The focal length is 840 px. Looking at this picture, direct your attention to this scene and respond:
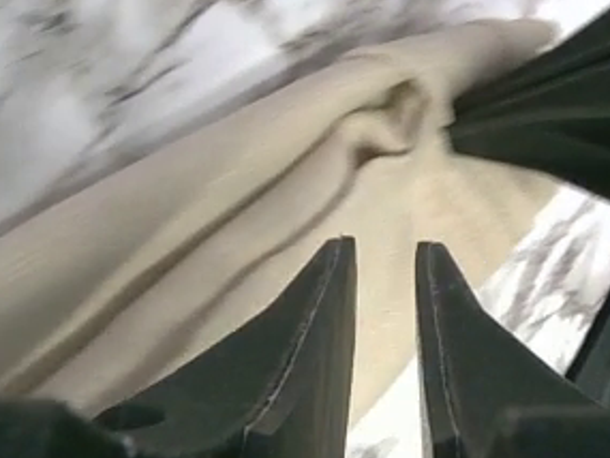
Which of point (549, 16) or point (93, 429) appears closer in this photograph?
point (93, 429)

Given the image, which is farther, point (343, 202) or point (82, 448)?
point (343, 202)

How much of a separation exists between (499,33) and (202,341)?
0.407ft

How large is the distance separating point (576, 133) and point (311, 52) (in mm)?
71

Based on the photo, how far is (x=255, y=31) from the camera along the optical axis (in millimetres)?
188

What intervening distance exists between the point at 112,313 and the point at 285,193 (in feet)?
0.150

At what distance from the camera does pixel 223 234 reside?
18.1 cm

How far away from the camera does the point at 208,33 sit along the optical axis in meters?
0.178

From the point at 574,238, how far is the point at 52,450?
0.362 meters

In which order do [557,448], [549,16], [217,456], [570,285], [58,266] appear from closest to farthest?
[557,448] < [217,456] < [58,266] < [549,16] < [570,285]

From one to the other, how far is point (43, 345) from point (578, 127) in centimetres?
13.4

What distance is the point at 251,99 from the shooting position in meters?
0.194

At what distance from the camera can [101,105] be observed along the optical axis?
0.536 feet

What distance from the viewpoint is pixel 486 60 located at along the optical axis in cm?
23.1

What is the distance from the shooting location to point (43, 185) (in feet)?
0.522

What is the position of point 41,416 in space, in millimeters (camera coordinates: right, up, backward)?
(-11, -8, -37)

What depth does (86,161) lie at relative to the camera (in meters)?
0.165

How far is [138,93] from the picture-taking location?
16.9 centimetres

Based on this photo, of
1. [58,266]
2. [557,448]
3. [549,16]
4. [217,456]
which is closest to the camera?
[557,448]

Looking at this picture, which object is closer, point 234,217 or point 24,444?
point 24,444

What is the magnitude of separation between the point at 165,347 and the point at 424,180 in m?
0.092

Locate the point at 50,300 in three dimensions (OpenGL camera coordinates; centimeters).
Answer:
(-4.5, -1.2, -15.8)

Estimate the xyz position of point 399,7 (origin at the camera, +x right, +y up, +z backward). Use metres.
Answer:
(0.026, 0.061, -0.227)
